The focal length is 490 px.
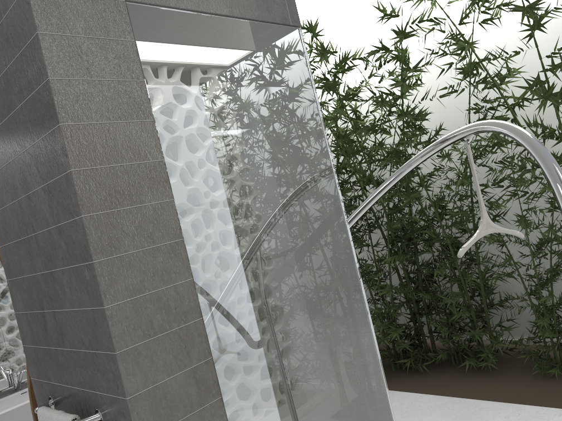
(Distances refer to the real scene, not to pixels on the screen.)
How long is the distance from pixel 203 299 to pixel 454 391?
10.5ft

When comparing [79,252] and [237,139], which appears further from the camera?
[237,139]

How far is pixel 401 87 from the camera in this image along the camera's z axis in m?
4.11

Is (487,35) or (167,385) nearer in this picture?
(167,385)

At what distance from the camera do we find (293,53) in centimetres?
218

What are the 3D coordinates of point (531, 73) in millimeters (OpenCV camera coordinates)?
(2169, -1188, 4277)

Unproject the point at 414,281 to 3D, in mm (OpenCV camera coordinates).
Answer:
(1337, 710, 4941)

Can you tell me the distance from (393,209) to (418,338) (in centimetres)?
129

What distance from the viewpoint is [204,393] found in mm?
1572

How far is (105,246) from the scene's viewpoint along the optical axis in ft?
4.68

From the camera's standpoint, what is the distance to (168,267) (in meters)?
1.56

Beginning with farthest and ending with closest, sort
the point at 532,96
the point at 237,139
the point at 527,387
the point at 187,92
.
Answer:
the point at 527,387, the point at 532,96, the point at 237,139, the point at 187,92

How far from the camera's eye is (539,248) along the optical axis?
155 inches

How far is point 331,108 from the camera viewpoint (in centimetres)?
577

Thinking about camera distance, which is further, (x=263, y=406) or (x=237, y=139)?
(x=237, y=139)

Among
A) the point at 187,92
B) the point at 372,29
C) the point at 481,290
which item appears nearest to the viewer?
the point at 187,92

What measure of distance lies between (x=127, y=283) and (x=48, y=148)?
0.47 meters

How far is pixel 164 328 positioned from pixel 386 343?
3.74 meters

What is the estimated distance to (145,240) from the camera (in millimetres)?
1516

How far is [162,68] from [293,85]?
26.0 inches

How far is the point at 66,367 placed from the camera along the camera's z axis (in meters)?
1.67

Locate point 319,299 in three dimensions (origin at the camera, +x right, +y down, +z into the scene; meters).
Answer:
(0.16, 0.37, 2.03)

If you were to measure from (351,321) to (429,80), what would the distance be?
348cm
